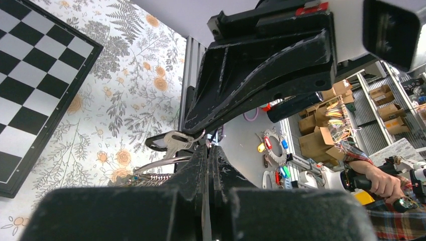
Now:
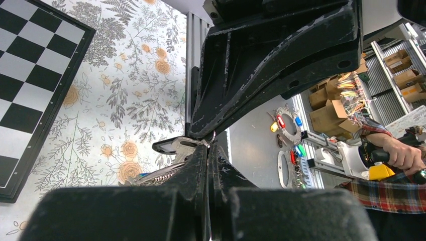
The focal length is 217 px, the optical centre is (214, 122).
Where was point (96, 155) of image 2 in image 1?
[92, 161]
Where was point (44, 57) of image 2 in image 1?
[55, 67]
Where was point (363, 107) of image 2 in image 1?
[349, 135]
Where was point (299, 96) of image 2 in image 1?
[286, 120]
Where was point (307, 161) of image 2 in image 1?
[291, 182]
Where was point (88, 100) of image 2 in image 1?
[90, 109]
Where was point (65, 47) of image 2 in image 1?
[75, 60]
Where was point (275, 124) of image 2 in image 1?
[262, 145]
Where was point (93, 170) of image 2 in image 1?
[88, 174]
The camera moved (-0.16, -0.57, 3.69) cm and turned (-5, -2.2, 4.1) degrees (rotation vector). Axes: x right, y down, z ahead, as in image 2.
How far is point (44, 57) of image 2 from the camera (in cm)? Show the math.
Same point in image 1: (55, 67)
Lens distortion: small
Corrected for the turn = (55, 67) rotated by (5, 2.2, -4.1) degrees = (60, 60)
Parallax in x = 60 - 44 = 16 px
Pixels from centre = 60 - 214 = -154 px
Depth = (focal length * move right - pixels from centre * move ahead) / parallax = (217 * (-0.16) - (-154) * 3.69) / 16 = (-34.72 - (-568.26)) / 16 = 533.54 / 16 = 33.3 cm
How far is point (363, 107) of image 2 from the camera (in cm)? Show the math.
Same point in image 1: (349, 135)
Lens distortion: small
Corrected for the turn = (349, 135) rotated by (5, 2.2, -4.1) degrees = (361, 106)
Parallax in x = 361 - 363 = -2 px, too small to triangulate
Depth ≈ 295.4 cm
